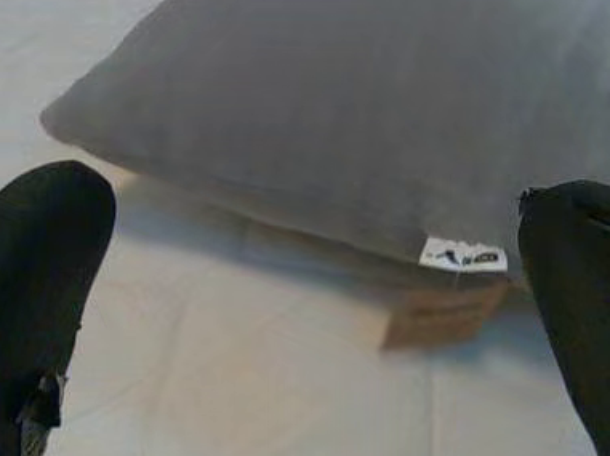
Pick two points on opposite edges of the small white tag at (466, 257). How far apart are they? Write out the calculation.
Physical size: about 2.8 cm
Opposite edges: (421, 251), (506, 263)
Size in pixels = sqrt((506 - 421)^2 + (263 - 251)^2) = 86 px
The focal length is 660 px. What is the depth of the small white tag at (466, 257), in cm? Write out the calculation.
Depth = focal length * physical size / size in pixels = 660 * 2.8 / 86 = 21.5 cm
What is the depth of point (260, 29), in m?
0.247
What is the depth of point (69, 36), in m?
0.497
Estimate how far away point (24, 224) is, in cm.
7.8
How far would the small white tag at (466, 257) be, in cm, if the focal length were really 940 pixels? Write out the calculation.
Depth = focal length * physical size / size in pixels = 940 * 2.8 / 86 = 30.6 cm
